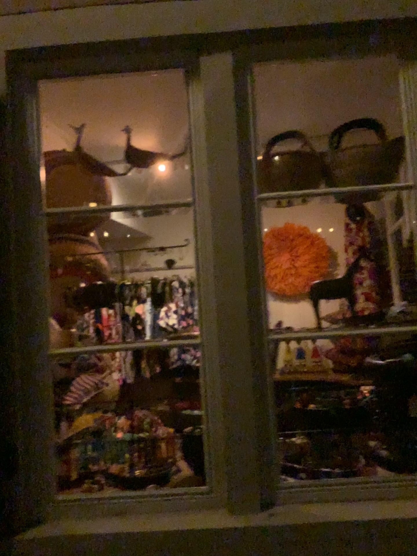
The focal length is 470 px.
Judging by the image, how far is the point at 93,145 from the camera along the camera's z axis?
2994 millimetres

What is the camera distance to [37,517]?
4.84ft

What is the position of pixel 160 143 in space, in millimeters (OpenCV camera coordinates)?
(-306, -841, 3055)

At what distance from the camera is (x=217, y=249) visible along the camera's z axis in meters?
1.51

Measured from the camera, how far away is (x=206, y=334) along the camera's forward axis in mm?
1507

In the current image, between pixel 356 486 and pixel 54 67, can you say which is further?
pixel 54 67

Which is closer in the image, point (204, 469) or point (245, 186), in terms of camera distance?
point (245, 186)

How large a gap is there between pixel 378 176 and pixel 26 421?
142 centimetres

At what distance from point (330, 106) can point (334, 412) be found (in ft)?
5.33

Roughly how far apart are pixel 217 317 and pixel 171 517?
2.08ft

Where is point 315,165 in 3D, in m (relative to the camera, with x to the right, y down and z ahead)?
(0.37, -0.37, 1.62)

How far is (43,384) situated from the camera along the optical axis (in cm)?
156

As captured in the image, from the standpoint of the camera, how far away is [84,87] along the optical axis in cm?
223

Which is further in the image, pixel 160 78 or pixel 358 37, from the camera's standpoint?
pixel 160 78

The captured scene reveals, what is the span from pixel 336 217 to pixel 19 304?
301cm

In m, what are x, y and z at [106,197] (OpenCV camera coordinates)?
(-0.58, -0.43, 2.69)

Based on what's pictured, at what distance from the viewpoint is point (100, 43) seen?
61.5 inches

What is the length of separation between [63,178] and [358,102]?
160 centimetres

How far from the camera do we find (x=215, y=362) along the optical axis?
1.49 meters

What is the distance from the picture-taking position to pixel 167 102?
252cm

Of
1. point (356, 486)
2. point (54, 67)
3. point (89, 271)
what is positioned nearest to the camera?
point (356, 486)

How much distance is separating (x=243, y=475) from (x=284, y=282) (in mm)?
3037

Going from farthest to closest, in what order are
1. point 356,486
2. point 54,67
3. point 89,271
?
point 89,271
point 54,67
point 356,486
